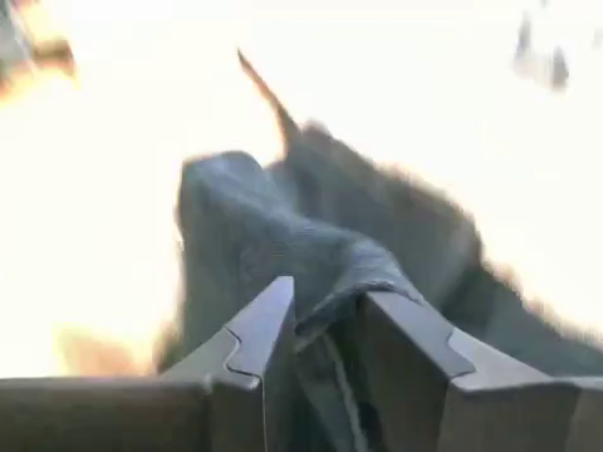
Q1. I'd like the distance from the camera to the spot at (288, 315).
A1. Its depth is about 3.2in.

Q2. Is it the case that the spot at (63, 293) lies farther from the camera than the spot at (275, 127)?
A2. no

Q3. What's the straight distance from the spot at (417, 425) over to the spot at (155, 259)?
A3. That's roughly 16.7in.

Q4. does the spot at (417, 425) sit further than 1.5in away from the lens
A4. yes

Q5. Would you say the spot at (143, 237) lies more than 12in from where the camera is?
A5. yes

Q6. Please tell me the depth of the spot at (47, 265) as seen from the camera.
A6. Somewhere near 17.7in.

